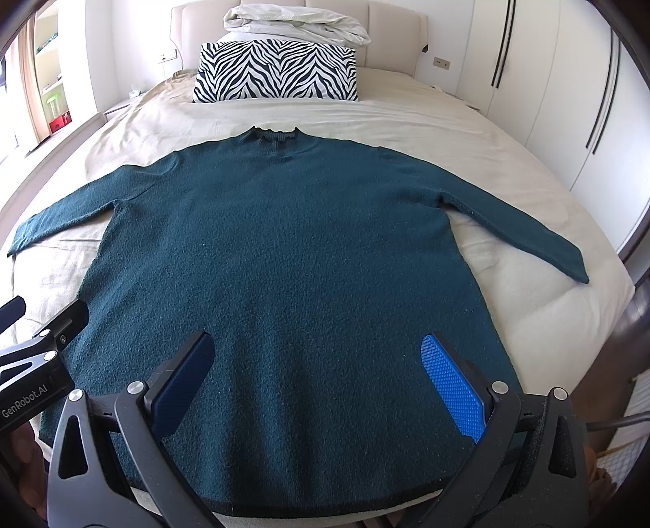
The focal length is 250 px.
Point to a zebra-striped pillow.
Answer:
(276, 71)

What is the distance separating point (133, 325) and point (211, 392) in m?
0.106

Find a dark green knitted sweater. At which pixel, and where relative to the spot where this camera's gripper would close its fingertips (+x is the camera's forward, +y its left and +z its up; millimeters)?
(291, 251), offset (135, 30, 48)

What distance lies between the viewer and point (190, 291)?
22.2 centimetres

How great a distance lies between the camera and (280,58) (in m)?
0.649

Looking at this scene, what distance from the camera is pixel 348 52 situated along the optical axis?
0.695 m

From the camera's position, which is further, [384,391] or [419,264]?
[419,264]

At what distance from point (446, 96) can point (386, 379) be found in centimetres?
147.3

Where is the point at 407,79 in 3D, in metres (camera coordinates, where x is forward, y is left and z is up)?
(1.193, -0.545, 1.135)

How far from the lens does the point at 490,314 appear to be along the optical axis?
0.749 ft

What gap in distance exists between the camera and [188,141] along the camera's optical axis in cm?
44.1

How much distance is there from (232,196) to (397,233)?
220 mm

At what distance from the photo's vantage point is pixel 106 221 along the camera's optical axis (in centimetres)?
27.7

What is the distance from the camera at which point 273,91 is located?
690 millimetres

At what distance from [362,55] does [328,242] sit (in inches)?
68.80

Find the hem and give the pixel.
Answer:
(326, 507)

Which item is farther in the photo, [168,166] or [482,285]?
[168,166]

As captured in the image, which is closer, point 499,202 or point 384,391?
point 384,391

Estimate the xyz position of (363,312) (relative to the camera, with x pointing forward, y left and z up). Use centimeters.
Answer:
(22.2, -4.0, -4.5)

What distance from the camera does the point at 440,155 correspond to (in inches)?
18.28
